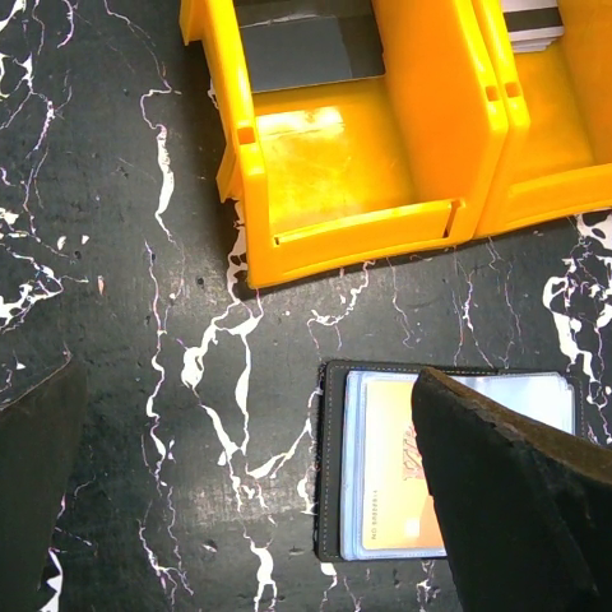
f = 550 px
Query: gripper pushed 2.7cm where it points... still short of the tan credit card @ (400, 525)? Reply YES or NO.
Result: NO.
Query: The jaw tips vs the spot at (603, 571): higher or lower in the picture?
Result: The jaw tips are higher in the picture.
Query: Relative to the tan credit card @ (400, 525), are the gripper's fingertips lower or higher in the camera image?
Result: In the camera image, the gripper's fingertips appear higher than the tan credit card @ (400, 525).
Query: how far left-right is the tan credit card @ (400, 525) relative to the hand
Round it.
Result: It comes to 0.08m to the right.
